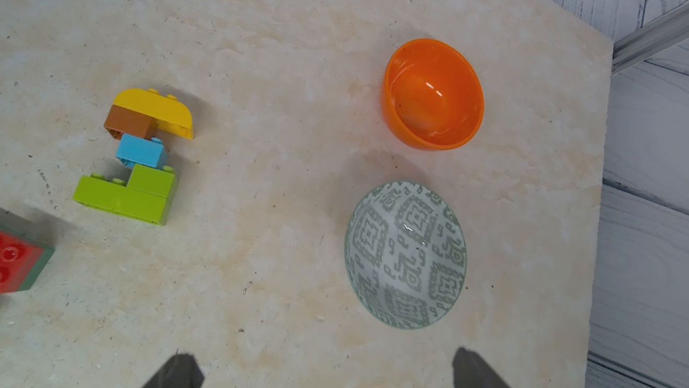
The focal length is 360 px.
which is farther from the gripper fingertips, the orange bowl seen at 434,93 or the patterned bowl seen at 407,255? the orange bowl
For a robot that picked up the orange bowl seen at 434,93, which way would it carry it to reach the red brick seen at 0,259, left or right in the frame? left
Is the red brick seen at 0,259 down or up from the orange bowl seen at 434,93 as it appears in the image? down
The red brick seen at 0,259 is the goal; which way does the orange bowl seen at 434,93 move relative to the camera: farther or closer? closer
